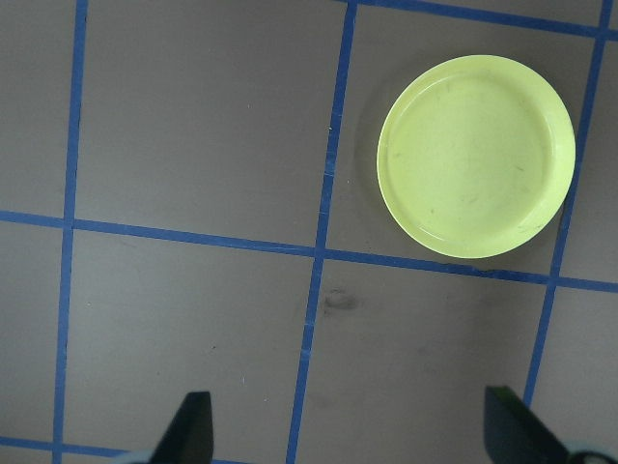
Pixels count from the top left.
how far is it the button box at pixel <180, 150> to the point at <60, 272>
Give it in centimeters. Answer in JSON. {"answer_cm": null}
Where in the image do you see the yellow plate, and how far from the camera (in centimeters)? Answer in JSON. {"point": [474, 156], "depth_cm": 43.1}
